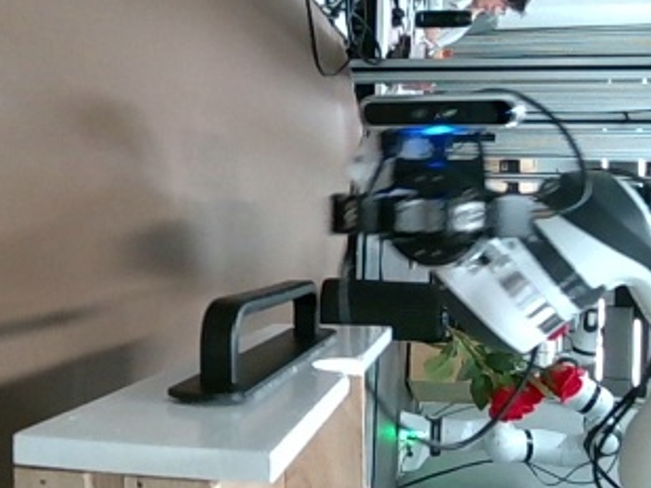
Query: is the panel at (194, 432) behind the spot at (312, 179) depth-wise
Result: No.
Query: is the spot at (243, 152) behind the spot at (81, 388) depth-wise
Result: Yes.
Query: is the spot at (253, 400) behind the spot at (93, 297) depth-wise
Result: No.
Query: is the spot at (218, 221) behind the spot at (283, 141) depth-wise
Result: No.
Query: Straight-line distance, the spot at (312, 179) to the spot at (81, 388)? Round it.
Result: 0.75 m.
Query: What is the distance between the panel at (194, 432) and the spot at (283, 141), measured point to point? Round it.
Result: 0.78 m.
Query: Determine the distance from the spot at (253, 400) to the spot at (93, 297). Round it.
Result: 0.23 m.
